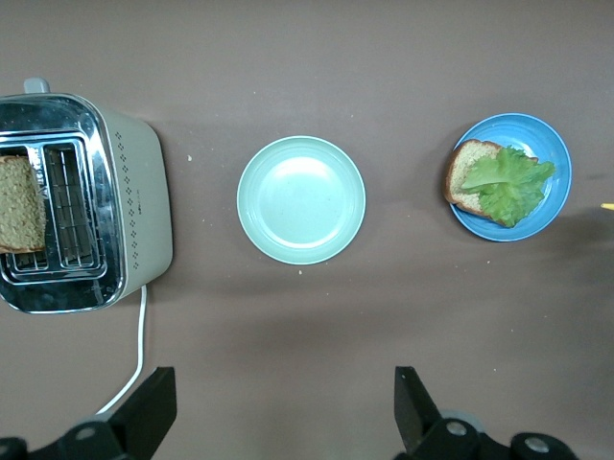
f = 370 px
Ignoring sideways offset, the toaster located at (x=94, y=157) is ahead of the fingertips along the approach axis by 10.0 inches.
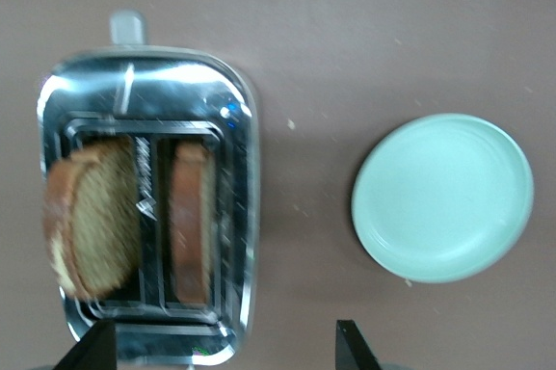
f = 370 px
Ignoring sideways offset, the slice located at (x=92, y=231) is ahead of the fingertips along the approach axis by 3.3 inches.
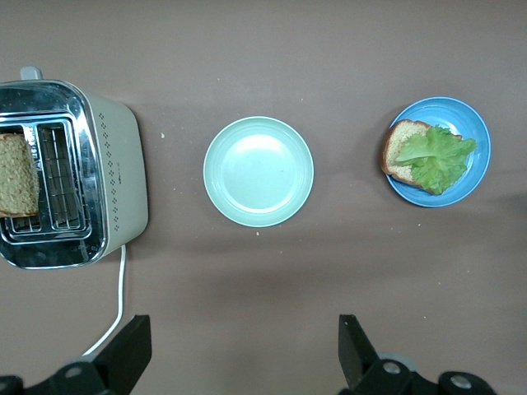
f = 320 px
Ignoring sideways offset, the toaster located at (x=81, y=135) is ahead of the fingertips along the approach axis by 10.0 inches.
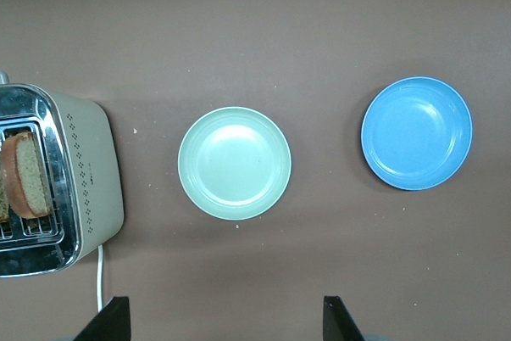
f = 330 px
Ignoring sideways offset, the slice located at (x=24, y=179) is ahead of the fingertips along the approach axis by 8.7 inches.
